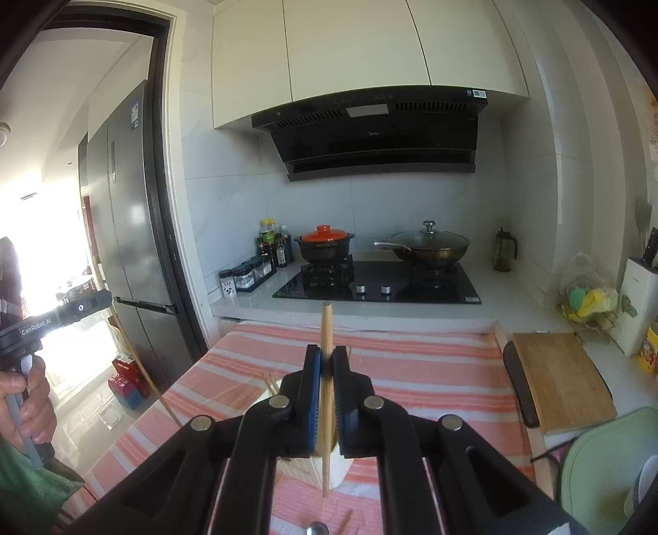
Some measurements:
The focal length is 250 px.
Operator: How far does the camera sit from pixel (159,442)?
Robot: 39.4cm
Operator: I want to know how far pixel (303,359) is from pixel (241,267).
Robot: 54.5cm
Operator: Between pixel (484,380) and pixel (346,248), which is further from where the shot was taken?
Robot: pixel (346,248)
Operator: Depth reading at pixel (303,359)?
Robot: 67.0cm
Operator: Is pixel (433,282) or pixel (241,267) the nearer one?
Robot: pixel (433,282)
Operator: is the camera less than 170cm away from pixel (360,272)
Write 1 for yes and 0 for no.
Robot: 1
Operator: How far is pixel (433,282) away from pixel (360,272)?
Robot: 32.9cm
